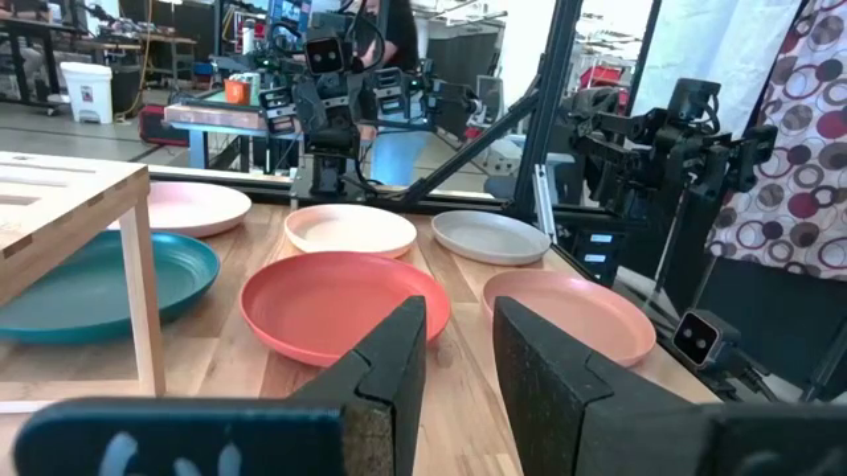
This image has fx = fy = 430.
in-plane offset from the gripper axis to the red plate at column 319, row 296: Left by 12.3 centimetres / down by 15.2 centimetres.
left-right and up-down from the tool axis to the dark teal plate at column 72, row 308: Left by 32.9 centimetres / down by 13.1 centimetres.
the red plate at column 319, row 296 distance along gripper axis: 30.7 centimetres.
